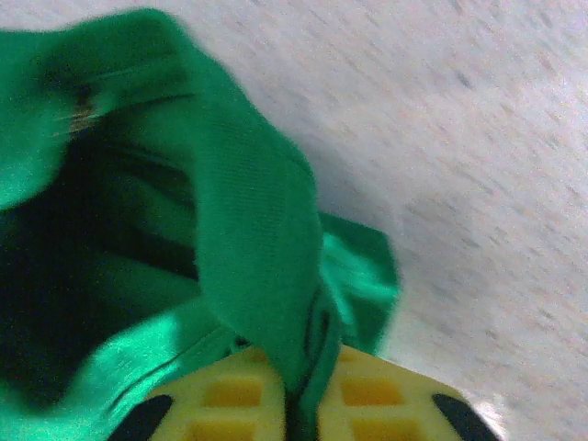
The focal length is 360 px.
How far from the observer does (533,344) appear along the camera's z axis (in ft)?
0.461

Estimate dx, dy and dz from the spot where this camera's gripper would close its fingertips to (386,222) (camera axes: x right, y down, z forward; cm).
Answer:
(3.9, -3.5, 6.7)

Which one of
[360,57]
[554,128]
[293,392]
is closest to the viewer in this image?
[293,392]

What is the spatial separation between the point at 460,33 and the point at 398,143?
0.051 meters

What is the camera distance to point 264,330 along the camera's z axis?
0.070 m

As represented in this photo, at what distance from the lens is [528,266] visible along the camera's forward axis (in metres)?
0.141

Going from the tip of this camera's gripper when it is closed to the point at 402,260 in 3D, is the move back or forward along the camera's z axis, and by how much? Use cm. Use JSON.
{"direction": "forward", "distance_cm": 6.4}

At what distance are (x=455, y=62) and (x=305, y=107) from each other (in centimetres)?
6.7

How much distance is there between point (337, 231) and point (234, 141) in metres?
0.086

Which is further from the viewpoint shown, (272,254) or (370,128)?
(370,128)

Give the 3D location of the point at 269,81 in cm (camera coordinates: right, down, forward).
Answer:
(-1.3, -7.1, 17.9)

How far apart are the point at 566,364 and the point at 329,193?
116mm

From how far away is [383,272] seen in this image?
0.155 metres

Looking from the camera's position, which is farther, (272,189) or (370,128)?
(370,128)

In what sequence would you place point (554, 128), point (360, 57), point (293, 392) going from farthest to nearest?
point (360, 57) > point (554, 128) > point (293, 392)

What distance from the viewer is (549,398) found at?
0.139 metres

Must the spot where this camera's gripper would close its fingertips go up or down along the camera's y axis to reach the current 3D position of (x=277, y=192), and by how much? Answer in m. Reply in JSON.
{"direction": "up", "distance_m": 0.042}

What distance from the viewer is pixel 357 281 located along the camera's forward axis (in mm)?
155

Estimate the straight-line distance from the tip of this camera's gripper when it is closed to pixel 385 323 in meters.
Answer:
0.071

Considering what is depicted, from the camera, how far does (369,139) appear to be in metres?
0.162

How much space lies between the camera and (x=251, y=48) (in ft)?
0.599

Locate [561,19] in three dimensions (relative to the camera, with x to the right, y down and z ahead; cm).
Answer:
(10.2, -7.8, 13.7)

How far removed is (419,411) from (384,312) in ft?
0.316

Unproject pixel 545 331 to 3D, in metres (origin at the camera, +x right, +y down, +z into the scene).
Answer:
(0.098, 0.042, 0.139)

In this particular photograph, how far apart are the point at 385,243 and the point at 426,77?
0.073 metres

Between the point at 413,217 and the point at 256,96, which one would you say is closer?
the point at 413,217

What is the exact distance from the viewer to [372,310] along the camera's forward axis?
153 millimetres
